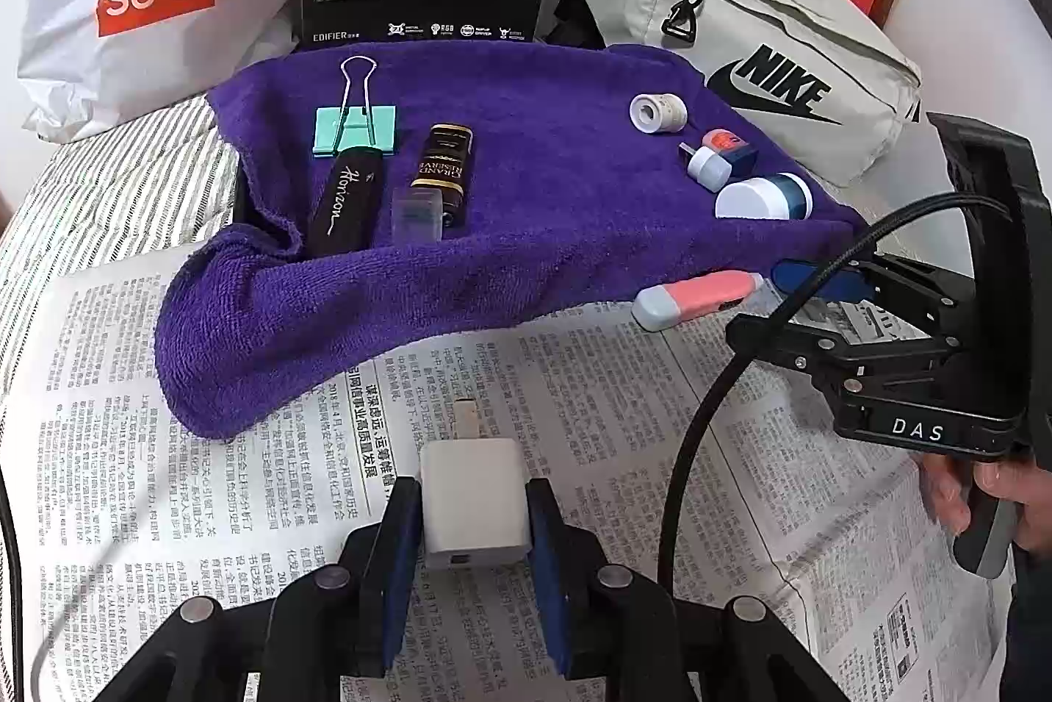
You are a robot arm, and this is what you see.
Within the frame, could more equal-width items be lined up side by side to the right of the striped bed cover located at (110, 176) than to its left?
Yes
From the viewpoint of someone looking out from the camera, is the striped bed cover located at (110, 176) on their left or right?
Left
